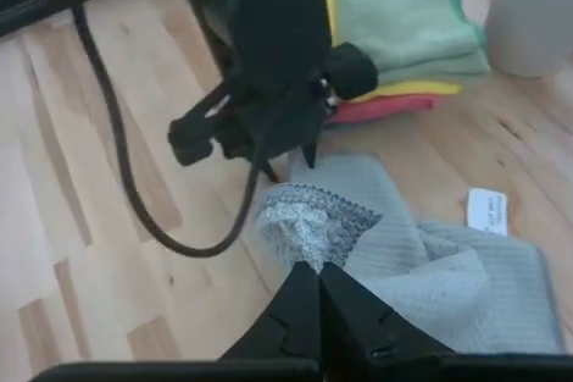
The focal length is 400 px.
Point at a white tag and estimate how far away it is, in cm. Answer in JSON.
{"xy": [485, 212], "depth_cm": 37.7}
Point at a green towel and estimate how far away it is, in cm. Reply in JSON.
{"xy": [404, 22], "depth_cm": 35.9}
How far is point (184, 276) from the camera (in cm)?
37.5
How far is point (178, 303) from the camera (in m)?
0.365
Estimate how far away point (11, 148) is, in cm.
46.4
